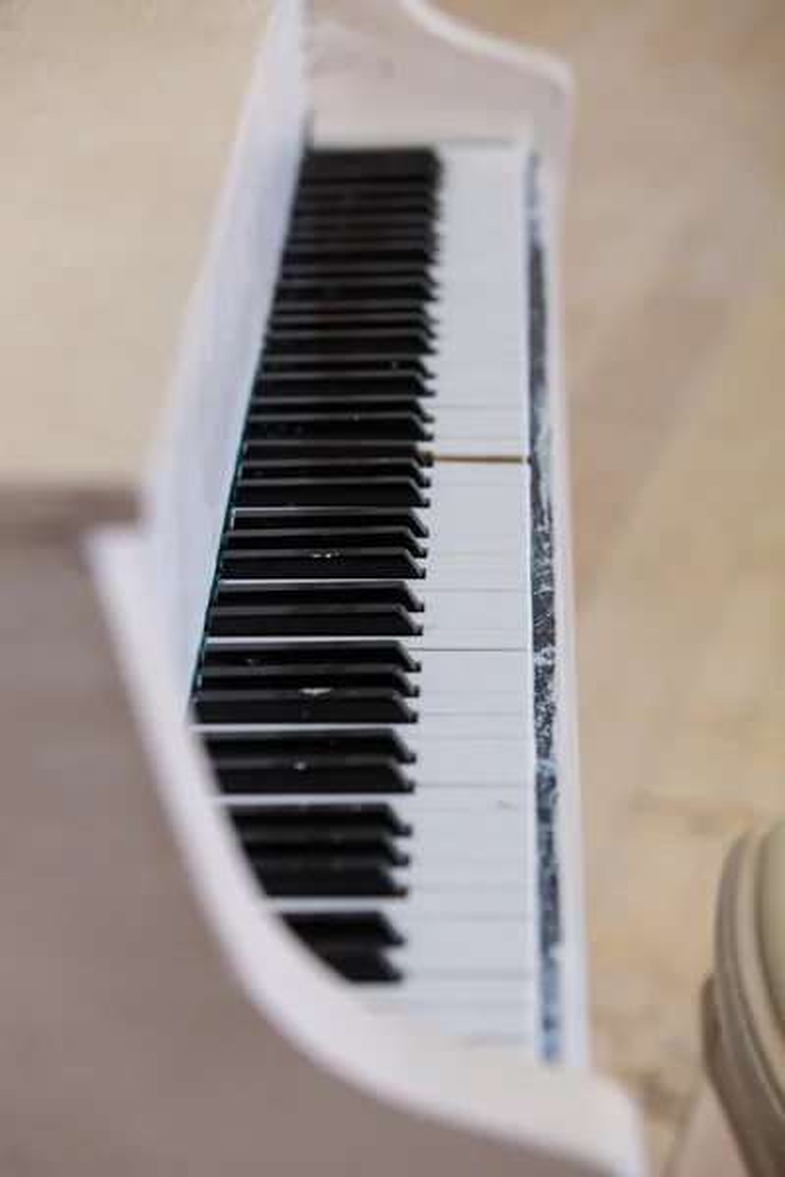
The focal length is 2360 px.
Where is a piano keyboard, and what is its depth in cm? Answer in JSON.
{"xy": [397, 601], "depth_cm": 115.5}
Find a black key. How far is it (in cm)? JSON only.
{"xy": [303, 707], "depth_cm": 108.7}
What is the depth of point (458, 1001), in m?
0.976
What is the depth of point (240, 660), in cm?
111.5
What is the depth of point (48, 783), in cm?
85.5
